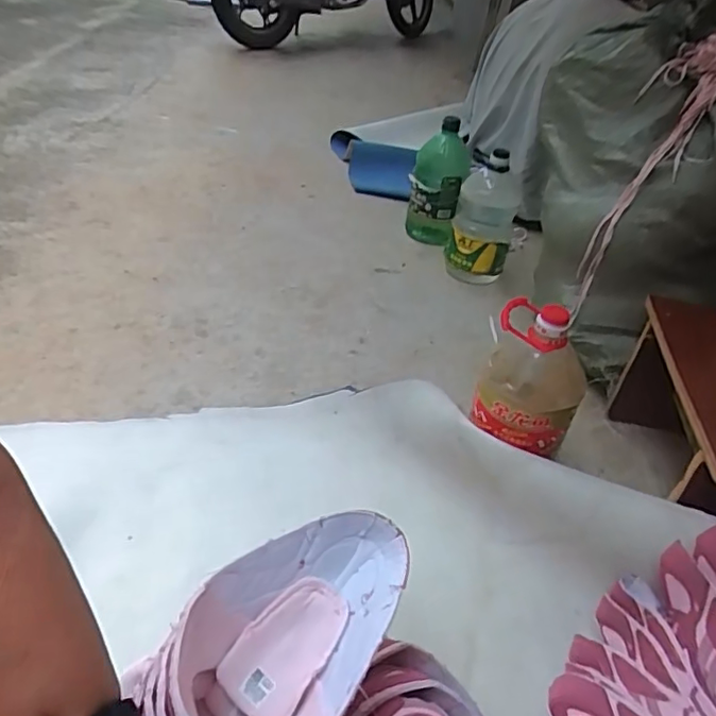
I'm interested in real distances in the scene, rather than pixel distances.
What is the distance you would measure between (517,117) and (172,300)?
4.360 feet

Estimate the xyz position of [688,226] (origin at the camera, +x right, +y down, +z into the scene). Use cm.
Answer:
(64.6, -25.6, 118.7)

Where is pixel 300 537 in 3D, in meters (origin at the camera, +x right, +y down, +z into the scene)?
(-0.055, 0.169, 0.575)

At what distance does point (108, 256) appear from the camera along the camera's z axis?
1566 millimetres

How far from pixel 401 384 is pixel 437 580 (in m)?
0.335

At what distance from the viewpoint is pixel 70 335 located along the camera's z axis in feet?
4.149

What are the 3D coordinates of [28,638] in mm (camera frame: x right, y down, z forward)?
(-127, 108, 234)

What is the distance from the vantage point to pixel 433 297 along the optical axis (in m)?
1.598

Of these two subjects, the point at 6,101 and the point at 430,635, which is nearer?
the point at 430,635

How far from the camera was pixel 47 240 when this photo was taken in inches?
63.73

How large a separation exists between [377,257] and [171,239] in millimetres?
579

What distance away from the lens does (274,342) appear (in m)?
1.346

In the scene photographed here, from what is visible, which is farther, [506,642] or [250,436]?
[250,436]

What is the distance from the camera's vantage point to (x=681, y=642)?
28.92 inches

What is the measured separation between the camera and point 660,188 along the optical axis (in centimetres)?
119.0

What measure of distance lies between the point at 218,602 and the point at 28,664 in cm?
34.7

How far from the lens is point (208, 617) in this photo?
0.553 m

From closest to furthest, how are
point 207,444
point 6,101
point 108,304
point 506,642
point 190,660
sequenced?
point 190,660 → point 506,642 → point 207,444 → point 108,304 → point 6,101

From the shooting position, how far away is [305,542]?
1.891 feet

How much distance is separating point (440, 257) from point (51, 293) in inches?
40.40

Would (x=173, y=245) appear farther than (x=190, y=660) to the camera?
Yes

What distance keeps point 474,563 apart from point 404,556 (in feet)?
1.311

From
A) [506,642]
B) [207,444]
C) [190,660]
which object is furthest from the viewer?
[207,444]
